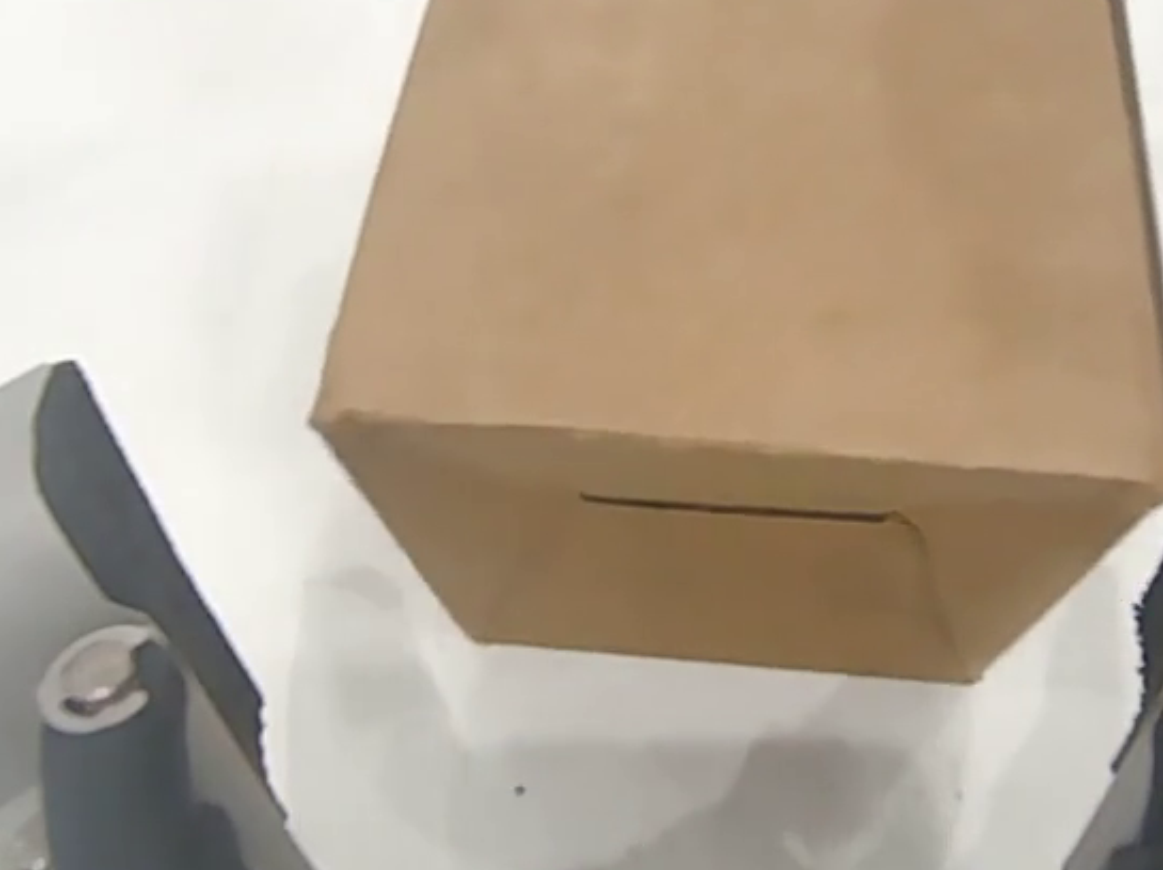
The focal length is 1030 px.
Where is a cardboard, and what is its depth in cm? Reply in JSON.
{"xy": [750, 318], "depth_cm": 9.9}
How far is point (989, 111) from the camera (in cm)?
11.1
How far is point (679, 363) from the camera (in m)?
0.10
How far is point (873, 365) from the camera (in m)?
0.10
